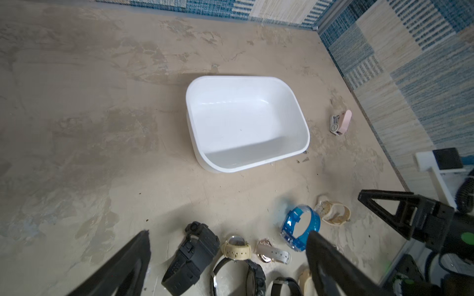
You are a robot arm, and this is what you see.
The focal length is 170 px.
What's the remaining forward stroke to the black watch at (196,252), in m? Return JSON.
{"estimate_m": 0.058}
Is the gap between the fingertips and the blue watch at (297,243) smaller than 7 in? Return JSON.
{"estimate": false}
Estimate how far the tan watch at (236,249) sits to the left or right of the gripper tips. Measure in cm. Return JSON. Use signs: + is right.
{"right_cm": 1.0}
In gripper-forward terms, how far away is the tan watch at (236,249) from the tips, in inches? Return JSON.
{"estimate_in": 3.2}
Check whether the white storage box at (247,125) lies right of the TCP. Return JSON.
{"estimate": true}
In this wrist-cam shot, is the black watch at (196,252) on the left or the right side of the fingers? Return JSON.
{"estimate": "left"}
